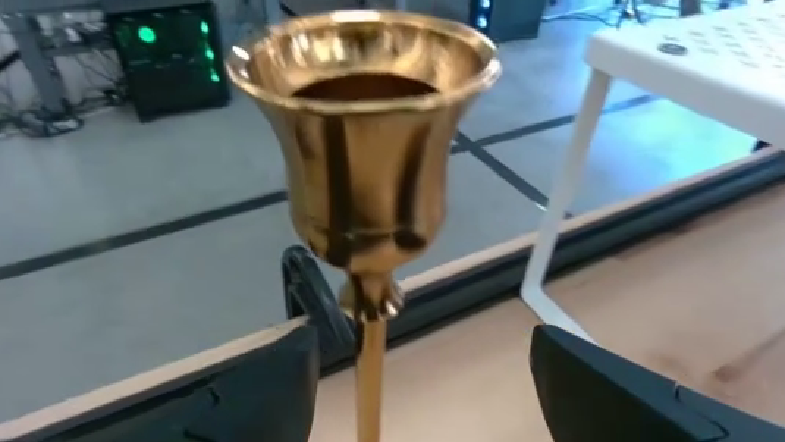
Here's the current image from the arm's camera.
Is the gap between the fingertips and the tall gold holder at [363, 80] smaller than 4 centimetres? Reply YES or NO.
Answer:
NO
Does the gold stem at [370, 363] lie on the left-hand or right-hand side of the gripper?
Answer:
left
